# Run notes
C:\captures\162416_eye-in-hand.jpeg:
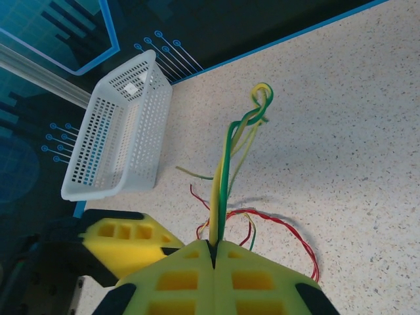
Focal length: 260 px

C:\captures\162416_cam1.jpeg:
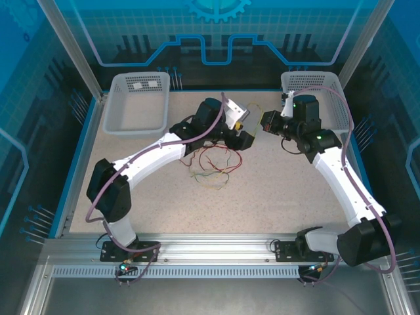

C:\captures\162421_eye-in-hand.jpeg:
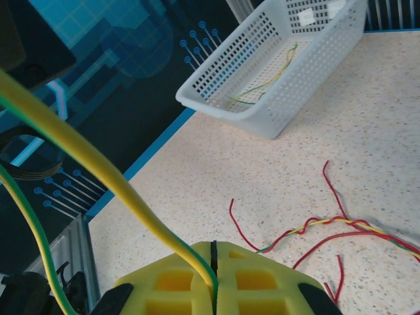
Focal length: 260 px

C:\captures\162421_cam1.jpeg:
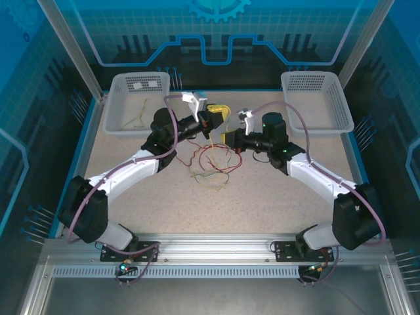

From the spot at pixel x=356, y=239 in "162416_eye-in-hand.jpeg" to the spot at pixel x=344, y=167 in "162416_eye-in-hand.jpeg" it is 9.3 cm.
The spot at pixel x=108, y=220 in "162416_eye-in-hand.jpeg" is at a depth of 16.5 cm.
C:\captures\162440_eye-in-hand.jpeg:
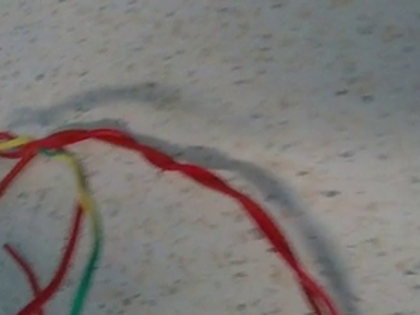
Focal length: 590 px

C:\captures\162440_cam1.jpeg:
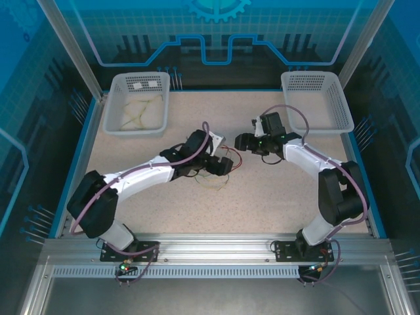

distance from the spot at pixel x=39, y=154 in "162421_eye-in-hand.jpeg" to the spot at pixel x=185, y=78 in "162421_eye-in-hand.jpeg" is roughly 41.9 cm
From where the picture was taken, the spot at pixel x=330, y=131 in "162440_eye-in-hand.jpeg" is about 19.1 cm away.
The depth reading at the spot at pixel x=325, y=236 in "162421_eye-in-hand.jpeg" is 30.5 cm.
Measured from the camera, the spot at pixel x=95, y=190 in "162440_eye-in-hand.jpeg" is 23.2 cm away.
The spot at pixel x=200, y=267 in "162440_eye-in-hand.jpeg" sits 20.5 cm from the camera.
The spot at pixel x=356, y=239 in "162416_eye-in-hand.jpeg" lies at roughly 30.7 cm from the camera.
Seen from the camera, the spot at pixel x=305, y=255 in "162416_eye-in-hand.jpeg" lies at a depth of 33.6 cm.
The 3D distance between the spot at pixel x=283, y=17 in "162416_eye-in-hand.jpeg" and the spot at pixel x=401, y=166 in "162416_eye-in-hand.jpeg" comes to 33.5 cm.
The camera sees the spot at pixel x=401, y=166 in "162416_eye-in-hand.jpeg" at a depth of 30.5 cm.
